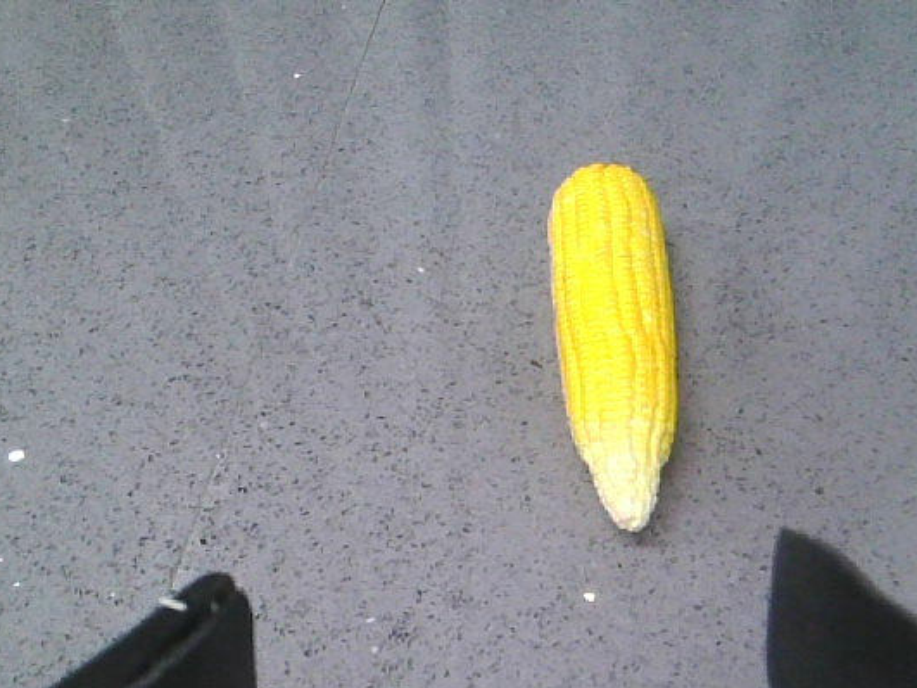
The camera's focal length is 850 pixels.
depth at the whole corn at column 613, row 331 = 32.6 cm.
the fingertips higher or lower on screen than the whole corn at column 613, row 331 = Lower.
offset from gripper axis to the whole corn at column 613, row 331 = Right by 3.9 cm, down by 2.1 cm.
